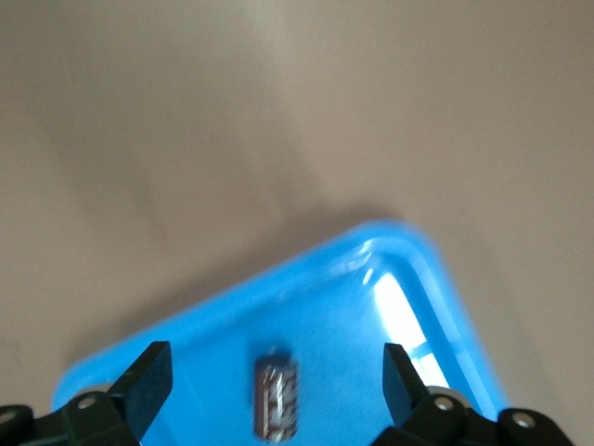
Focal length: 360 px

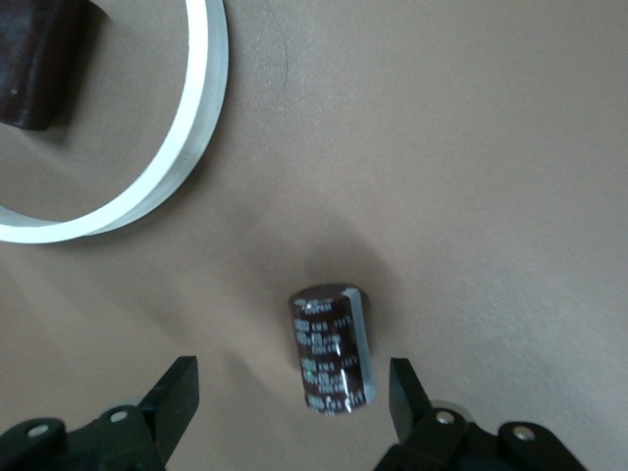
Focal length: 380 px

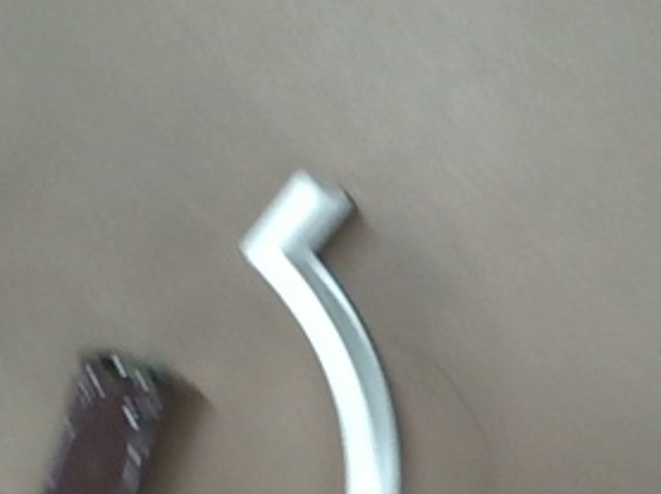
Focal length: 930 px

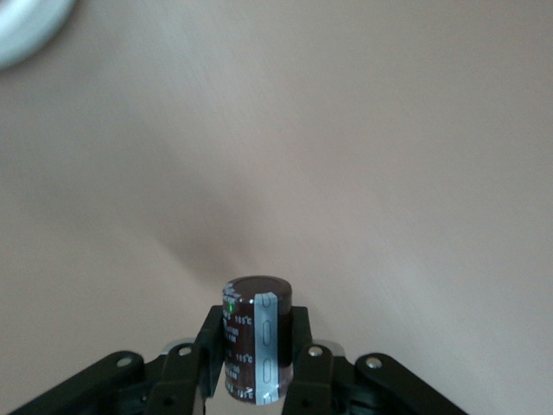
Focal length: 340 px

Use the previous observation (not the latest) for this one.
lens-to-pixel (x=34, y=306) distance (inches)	10.8
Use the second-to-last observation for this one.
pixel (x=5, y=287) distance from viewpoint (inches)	10.9
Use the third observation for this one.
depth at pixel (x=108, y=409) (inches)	9.9
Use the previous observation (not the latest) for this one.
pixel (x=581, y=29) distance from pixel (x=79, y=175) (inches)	5.6
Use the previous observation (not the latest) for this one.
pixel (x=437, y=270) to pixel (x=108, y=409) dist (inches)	3.9
